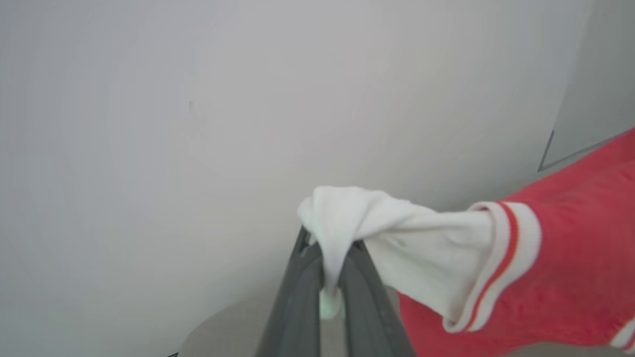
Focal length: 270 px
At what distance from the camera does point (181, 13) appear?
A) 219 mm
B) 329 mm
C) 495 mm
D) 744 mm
B

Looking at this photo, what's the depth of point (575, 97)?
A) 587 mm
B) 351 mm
A

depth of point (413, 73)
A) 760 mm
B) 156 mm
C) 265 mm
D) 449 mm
D

